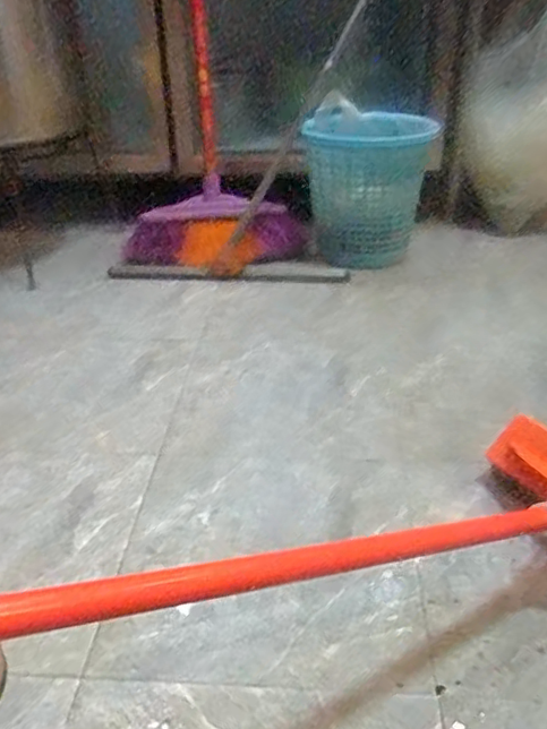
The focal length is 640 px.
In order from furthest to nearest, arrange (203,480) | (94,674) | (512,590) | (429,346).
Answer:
(429,346) → (203,480) → (512,590) → (94,674)

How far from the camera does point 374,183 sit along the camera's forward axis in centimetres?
120.5

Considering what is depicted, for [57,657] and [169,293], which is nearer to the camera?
[57,657]

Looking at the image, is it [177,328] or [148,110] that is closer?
[177,328]

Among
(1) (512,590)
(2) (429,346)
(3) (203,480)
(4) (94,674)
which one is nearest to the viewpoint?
(4) (94,674)

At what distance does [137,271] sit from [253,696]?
3.192 ft

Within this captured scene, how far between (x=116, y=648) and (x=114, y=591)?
0.283m

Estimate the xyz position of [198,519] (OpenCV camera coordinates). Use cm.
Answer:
(-8.2, 16.9, 69.4)

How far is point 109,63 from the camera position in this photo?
1.392m

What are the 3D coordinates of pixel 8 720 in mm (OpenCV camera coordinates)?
(-213, 287, 509)

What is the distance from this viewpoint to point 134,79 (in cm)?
139.5

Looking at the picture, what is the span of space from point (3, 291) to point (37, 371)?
0.379 metres

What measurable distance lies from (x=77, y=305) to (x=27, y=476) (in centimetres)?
52.7

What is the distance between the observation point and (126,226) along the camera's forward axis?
4.567 feet

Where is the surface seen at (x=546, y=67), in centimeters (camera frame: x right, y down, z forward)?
(54.3, -59.2, 127.7)

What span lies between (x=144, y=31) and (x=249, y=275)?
1.881ft

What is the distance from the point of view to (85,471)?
770mm

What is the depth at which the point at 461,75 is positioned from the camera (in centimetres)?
146.9

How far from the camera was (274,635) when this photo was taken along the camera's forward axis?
0.571 m

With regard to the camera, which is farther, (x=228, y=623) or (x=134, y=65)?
(x=134, y=65)

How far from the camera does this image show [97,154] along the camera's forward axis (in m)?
1.432

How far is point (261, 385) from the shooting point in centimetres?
94.5

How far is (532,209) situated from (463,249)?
0.230 m
